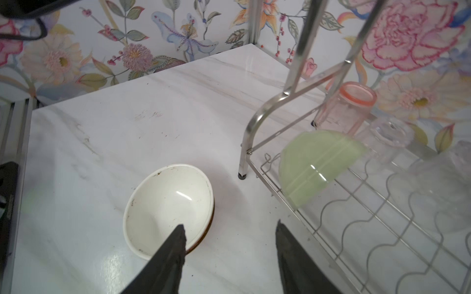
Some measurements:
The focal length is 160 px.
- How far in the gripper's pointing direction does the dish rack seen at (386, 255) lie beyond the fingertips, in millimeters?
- 84 millimeters
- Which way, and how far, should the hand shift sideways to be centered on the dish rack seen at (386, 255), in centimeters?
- Right 24.0 centimeters
